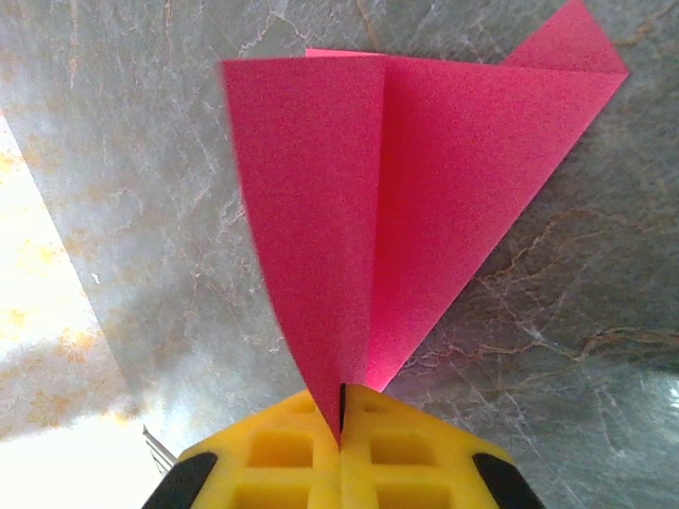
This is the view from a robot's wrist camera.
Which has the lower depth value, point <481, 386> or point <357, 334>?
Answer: point <357, 334>
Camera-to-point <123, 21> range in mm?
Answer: 191
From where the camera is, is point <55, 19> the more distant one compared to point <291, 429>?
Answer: Yes
